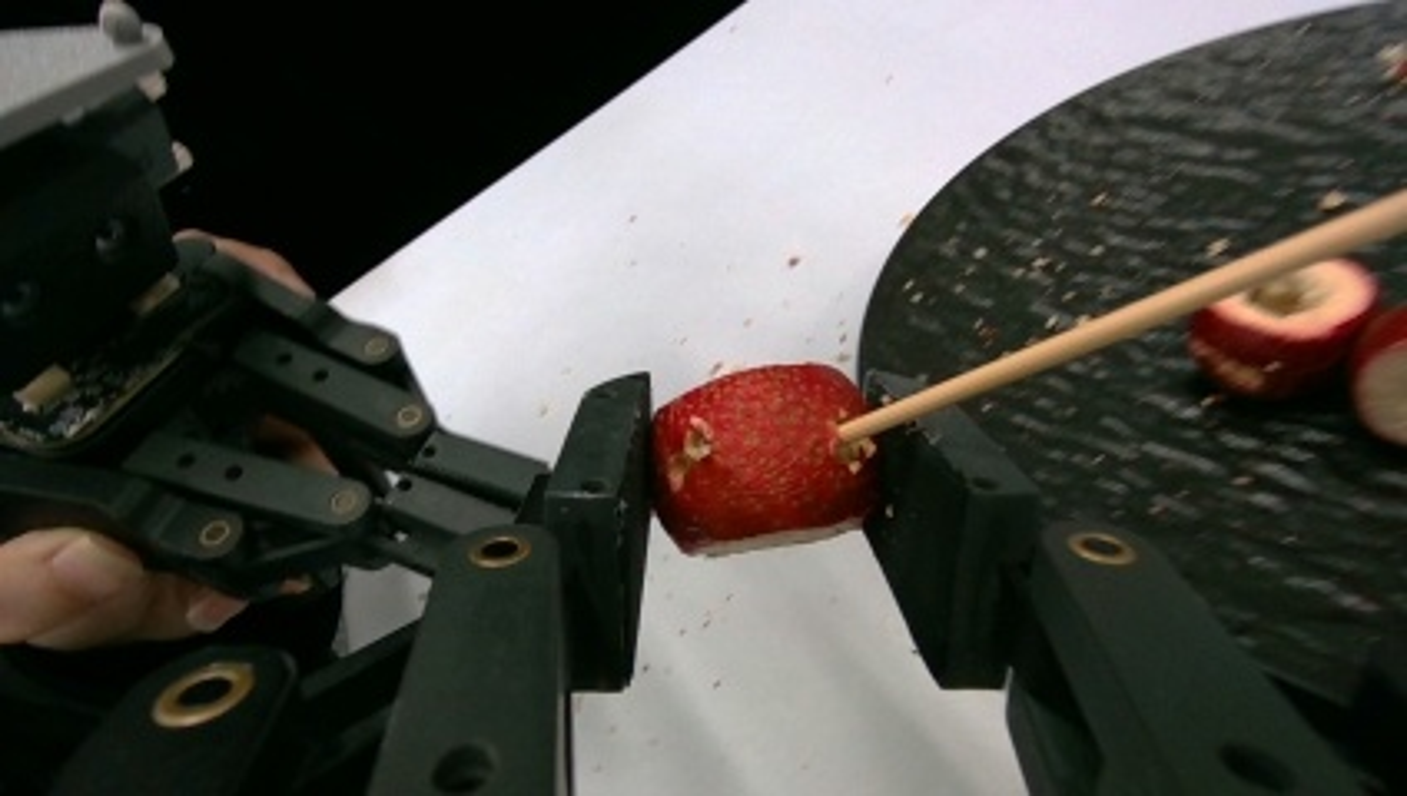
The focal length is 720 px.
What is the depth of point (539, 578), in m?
0.062
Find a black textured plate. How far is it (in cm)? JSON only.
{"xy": [1209, 154], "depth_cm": 19.5}
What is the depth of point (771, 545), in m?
0.092
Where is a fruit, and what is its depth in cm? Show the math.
Position in the image: (764, 485)
Edge pixels: (748, 368), (775, 545)
Span in the image = √((775 - 748)² + (545 - 368)²) = 179 px
Actual span ≈ 2.2 cm
Depth = focal length × actual span / span in the image = 720 × 2.2 / 179 = 8.8 cm
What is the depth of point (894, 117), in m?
0.305
